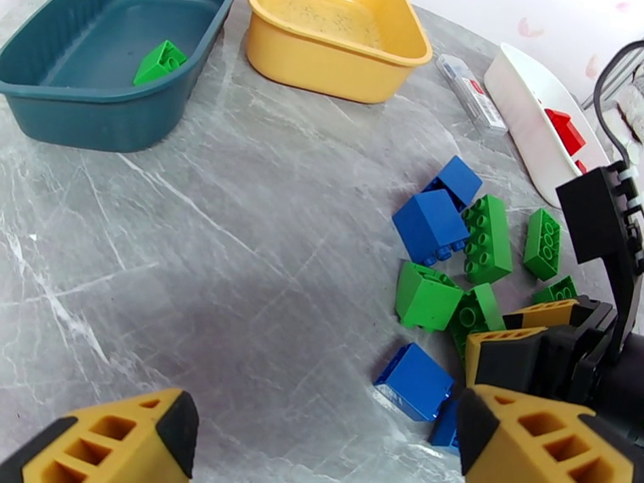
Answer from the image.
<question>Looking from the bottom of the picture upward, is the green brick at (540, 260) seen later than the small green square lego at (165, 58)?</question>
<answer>no</answer>
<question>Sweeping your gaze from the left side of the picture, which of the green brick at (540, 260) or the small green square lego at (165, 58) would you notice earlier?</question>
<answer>the small green square lego</answer>
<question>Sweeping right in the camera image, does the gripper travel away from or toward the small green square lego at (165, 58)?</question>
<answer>away from</answer>
